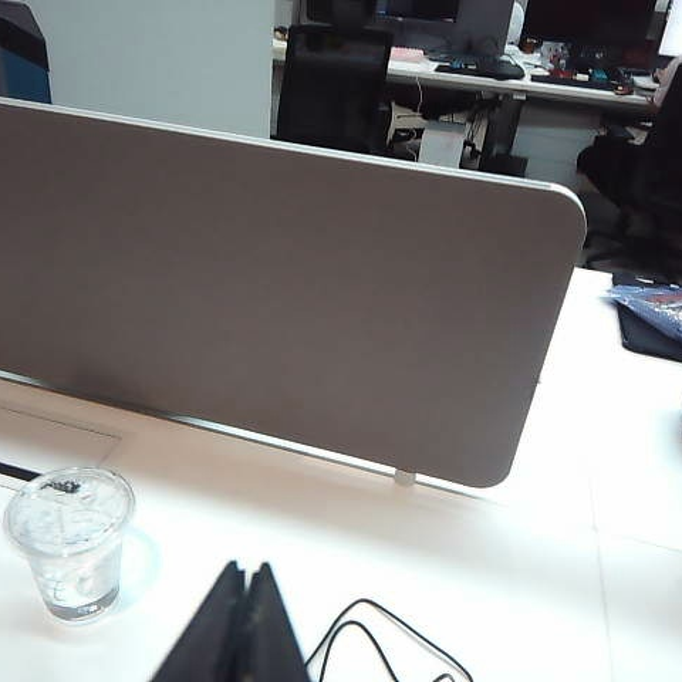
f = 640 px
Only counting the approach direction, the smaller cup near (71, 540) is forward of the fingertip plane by 10.5 inches.
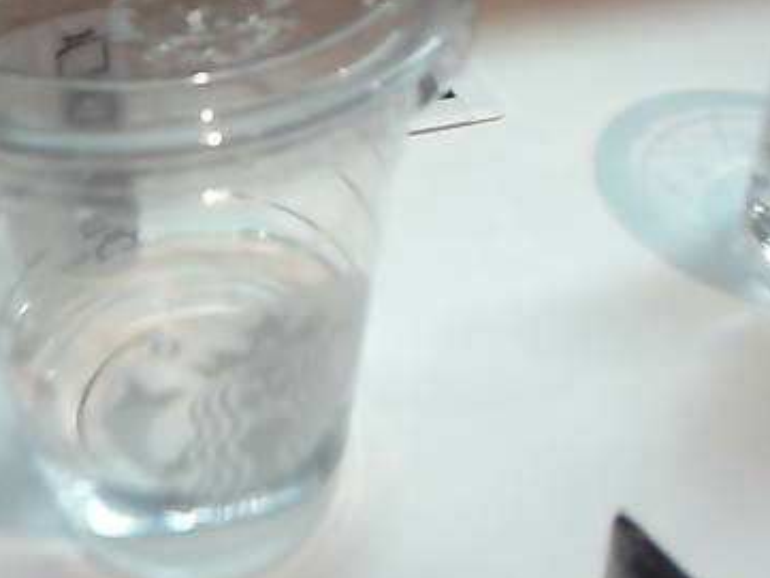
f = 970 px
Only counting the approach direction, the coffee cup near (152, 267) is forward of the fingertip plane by 6.4 inches.
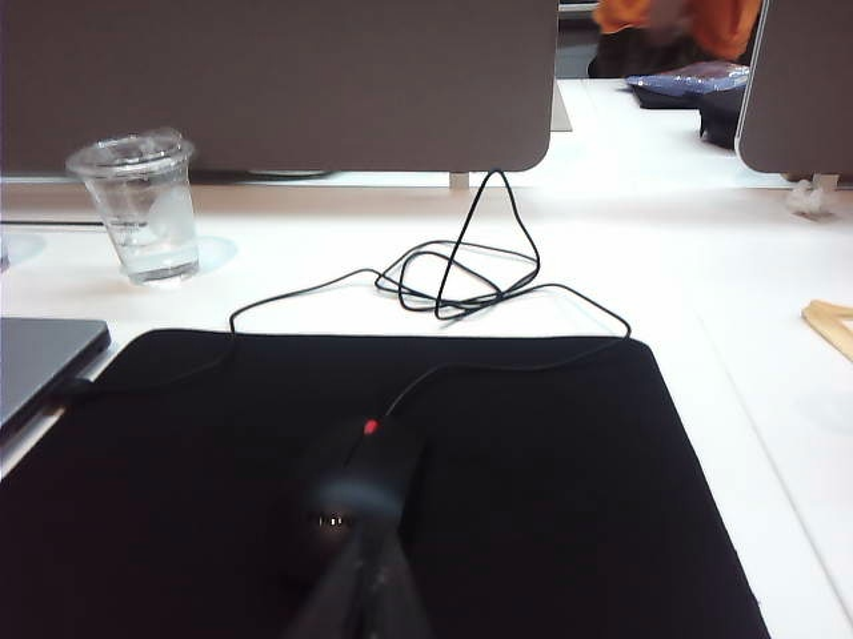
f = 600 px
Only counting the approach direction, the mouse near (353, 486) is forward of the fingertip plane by 5.0 inches.
